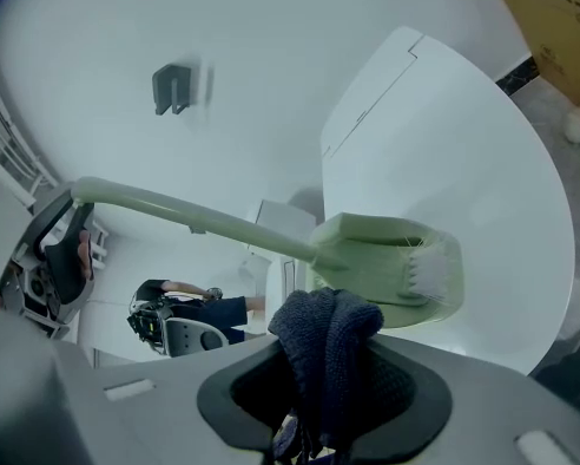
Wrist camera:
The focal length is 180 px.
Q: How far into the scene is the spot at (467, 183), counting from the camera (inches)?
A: 4.7 inches
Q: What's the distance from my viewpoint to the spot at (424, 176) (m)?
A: 0.173 meters
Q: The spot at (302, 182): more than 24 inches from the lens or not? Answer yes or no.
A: yes
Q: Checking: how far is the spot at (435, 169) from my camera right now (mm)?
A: 160 millimeters
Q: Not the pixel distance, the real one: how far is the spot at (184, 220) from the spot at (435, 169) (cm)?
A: 25.0 centimeters
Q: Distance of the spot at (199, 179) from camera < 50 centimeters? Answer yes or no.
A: no
